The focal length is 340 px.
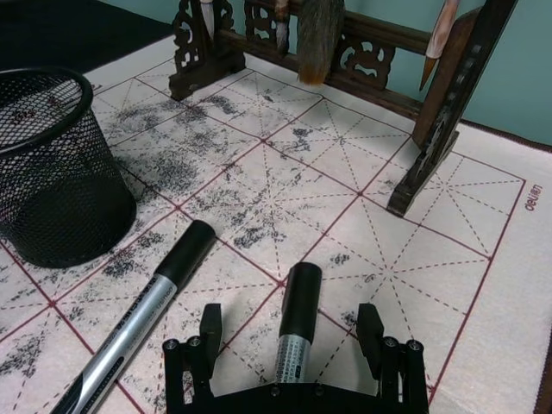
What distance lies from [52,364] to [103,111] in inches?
9.72

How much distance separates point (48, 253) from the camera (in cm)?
20.9

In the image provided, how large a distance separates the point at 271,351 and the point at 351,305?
0.055 meters

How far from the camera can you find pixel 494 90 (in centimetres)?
30.3

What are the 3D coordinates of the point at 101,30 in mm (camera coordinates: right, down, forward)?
(-246, -252, 480)

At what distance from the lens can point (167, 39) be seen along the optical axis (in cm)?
45.4

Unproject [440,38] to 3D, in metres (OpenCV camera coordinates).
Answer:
(0.097, -0.099, 0.196)

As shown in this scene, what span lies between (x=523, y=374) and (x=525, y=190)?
0.495 feet

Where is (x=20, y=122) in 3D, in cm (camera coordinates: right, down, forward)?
(-16.8, -5.6, 22.2)

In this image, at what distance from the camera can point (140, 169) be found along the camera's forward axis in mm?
281

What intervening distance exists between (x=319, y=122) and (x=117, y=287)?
22.5 cm

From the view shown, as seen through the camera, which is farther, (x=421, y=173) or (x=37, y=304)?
(x=421, y=173)

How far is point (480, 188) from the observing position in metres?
0.267

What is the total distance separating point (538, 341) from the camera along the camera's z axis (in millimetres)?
186

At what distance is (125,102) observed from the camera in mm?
351

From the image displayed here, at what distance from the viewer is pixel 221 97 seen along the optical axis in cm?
35.6

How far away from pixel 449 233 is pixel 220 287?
0.531 ft

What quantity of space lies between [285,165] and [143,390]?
18.8 centimetres

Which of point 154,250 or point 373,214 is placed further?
point 373,214

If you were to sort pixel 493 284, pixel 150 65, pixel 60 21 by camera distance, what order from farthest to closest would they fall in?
pixel 60 21 > pixel 150 65 > pixel 493 284

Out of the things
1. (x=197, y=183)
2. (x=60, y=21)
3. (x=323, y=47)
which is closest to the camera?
(x=323, y=47)

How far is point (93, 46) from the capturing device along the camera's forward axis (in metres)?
0.443

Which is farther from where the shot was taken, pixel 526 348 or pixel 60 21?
pixel 60 21
